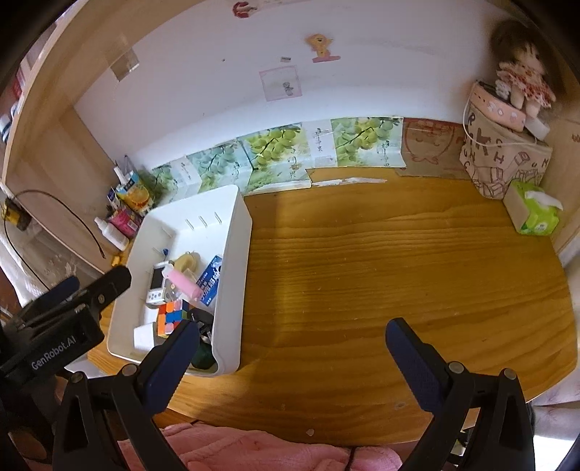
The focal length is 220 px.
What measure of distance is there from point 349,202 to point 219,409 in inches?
16.42

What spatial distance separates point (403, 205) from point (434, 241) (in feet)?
0.301

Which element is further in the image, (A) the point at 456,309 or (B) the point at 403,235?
(B) the point at 403,235

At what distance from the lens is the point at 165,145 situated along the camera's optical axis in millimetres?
454

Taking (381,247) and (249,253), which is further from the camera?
(249,253)

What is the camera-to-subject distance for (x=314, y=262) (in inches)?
14.01

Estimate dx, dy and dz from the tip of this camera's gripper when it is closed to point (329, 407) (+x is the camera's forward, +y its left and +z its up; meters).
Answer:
(0.109, -0.046, -0.160)

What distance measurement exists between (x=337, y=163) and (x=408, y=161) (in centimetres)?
16.7

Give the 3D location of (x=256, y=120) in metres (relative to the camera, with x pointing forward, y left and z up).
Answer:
(0.409, 0.080, 0.289)

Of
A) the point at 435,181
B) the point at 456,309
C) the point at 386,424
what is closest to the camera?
the point at 386,424

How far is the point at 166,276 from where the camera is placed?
35.1cm

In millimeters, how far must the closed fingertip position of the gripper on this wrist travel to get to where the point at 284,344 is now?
192

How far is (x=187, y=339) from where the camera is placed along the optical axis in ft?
0.289

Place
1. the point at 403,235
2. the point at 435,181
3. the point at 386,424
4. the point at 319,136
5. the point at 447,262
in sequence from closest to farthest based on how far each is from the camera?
the point at 386,424
the point at 447,262
the point at 403,235
the point at 435,181
the point at 319,136

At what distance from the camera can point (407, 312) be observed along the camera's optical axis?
278 mm

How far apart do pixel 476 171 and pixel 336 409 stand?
519mm

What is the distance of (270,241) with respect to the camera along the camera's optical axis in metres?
0.398

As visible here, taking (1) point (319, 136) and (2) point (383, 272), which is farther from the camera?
(1) point (319, 136)

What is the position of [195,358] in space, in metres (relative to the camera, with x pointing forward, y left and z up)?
(0.275, 0.140, -0.148)

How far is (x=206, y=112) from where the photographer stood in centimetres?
38.6

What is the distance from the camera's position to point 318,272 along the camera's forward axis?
13.59 inches

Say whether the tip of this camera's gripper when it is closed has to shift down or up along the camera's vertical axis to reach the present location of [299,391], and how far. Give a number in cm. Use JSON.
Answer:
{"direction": "down", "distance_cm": 14.4}

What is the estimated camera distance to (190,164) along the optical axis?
0.513 m

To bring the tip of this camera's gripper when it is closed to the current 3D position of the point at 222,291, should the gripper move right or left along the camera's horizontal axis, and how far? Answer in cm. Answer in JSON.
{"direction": "left", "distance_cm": 9.2}

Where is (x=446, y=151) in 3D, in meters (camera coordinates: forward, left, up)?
(0.404, -0.368, 0.251)

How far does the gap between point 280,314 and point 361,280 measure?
0.129 metres

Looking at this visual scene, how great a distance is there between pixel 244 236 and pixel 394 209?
0.890ft
